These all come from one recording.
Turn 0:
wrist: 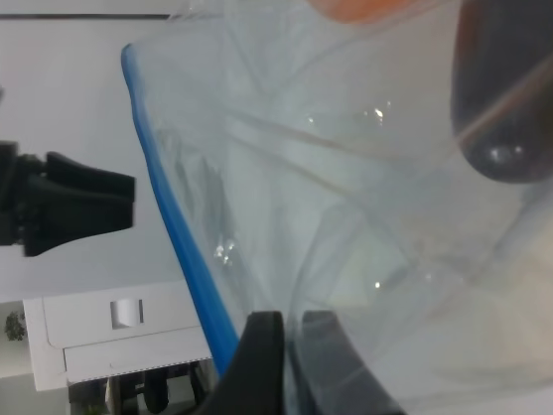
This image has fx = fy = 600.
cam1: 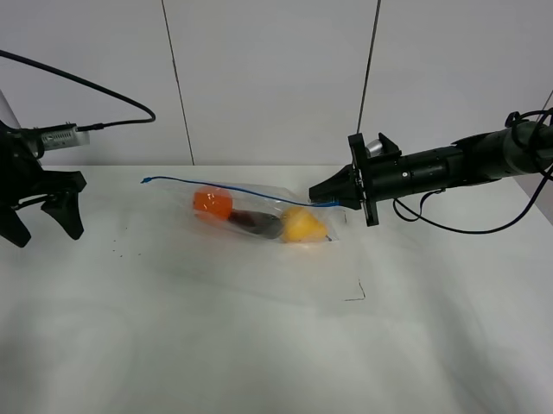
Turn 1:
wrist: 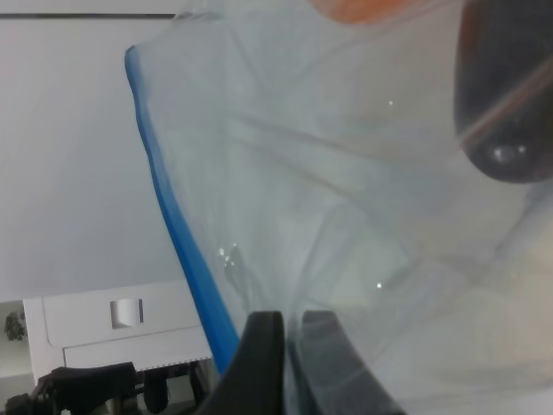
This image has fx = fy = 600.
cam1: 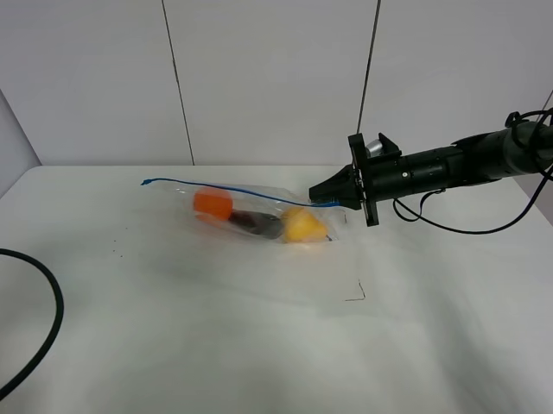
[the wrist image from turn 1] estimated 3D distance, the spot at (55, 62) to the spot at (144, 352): 115.1 cm
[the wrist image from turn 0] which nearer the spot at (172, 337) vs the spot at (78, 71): The spot at (78, 71)
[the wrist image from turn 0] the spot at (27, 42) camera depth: 73.9 cm
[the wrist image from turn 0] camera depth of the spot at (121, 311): 168.5 cm
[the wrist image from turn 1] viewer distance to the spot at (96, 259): 85.4 cm
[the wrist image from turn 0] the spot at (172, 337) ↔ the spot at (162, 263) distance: 91.5 cm
